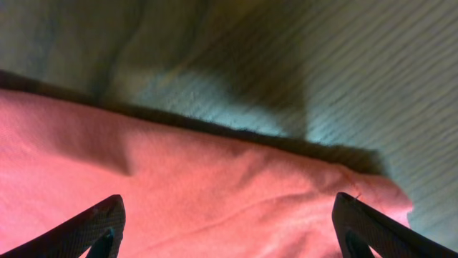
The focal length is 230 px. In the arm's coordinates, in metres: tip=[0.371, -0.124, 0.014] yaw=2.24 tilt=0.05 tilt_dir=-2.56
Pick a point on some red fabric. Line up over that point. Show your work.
Red fabric: pixel (230, 198)
Going straight down, the gripper lands at: (226, 185)
Error right in the image ≈ 0.002 m
Error up in the image ≈ -0.008 m
Image right, in the arm's axes = (cos(yaw), sin(yaw)) = (cos(2.24), sin(2.24)) = (-0.620, 0.784)
Image up, in the arm's axes = (-sin(yaw), cos(yaw)) = (-0.784, -0.620)
Move = error right * image right + error up * image up = 0.002 * (-0.620, 0.784) + (-0.008) * (-0.784, -0.620) = (0.005, 0.007) m
Target = tip + move = (0.371, -0.124) + (0.005, 0.007) = (0.376, -0.117) m
Distance to move = sqrt(0.005^2 + 0.007^2) = 0.009 m
Lined up before moving (within 0.02 m)? 0.009 < 0.02, so yes
